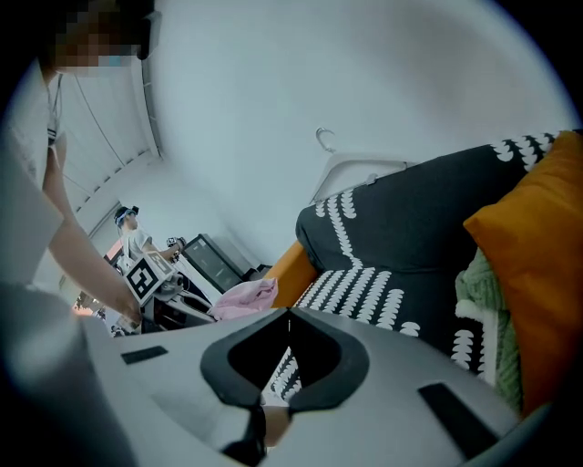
Prompt: Please give distance of pixel (282, 225) from the cloth at (241, 299). No need to be exact. Reply in plain English.
Response: About 55 centimeters.

Prompt: The cloth at (241, 299) — depth? No need to be exact. Reply in plain English.
Response: Close to 27 centimeters.

Prompt: Determine whether pixel (356, 202) or pixel (261, 293) is closer to the camera. Reply in plain English.
Response: Pixel (261, 293) is nearer the lens.

Prompt: What's the distance between pixel (356, 202) and pixel (261, 293)? No need to be exact. Reply in plain English.
Response: roughly 37 centimeters

Prompt: what is distance of pixel (334, 298) to the camera
No need to be exact. Reply in plain English.
Response: Its depth is about 44 centimeters.

Prompt: How far away does pixel (230, 162) sit from the point where this was shot? No need to be exact. Reply in plain English.
Response: The camera is 71 centimeters from pixel (230, 162).

Prompt: Work out how far pixel (401, 203) is from pixel (230, 162). No need to be exact. Reply in plain English.
Response: That's roughly 84 centimeters.

